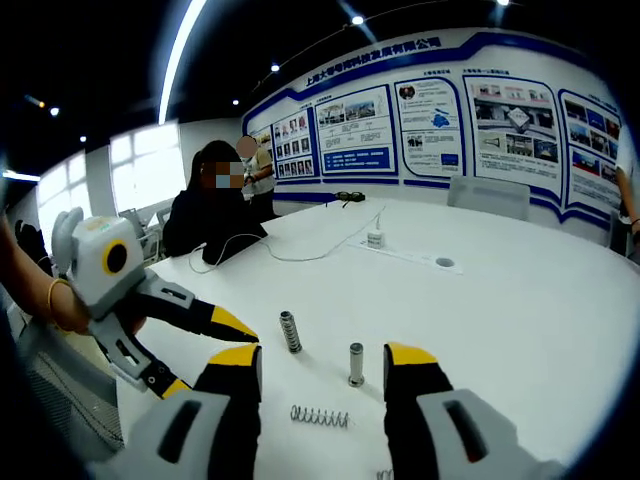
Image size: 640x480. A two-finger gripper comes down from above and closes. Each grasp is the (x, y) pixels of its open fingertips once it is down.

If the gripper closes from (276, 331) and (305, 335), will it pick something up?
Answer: Yes

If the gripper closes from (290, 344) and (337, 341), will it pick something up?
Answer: No

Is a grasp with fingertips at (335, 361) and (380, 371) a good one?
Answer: Yes

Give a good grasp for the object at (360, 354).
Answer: [[338, 367], [374, 366]]

